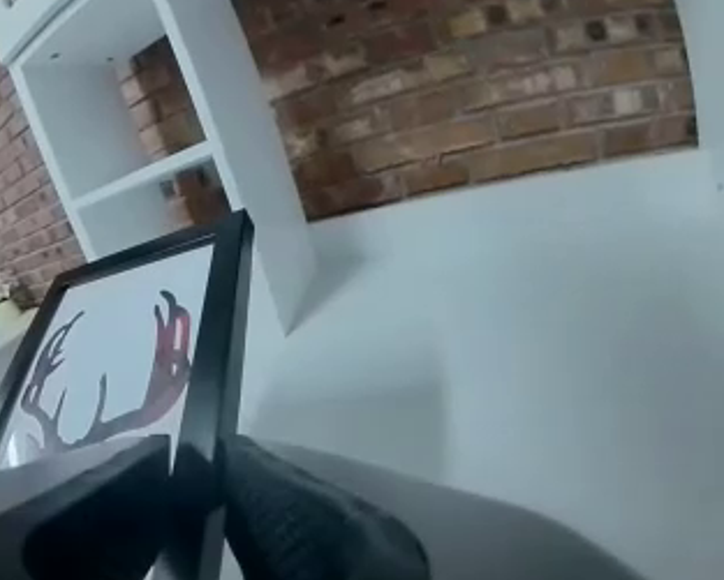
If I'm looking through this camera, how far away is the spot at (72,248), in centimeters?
76.0
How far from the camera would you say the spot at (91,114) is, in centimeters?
41.0
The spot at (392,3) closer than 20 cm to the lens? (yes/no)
No.
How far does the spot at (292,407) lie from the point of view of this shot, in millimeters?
324
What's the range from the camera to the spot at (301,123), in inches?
23.9
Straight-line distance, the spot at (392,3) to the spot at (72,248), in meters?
0.999
